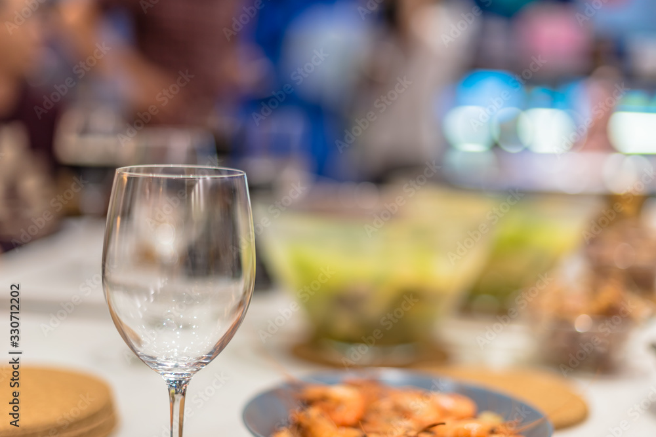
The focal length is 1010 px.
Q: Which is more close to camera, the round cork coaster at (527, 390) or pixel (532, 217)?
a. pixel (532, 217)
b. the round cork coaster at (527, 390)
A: b
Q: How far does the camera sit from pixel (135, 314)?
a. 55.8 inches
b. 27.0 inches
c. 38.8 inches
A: b
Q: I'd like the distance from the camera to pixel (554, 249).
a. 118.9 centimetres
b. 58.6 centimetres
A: a
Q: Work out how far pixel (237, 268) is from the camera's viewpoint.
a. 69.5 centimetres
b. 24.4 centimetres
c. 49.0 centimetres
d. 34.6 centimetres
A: a
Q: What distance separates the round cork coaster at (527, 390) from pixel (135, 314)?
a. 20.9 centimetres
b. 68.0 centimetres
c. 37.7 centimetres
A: c
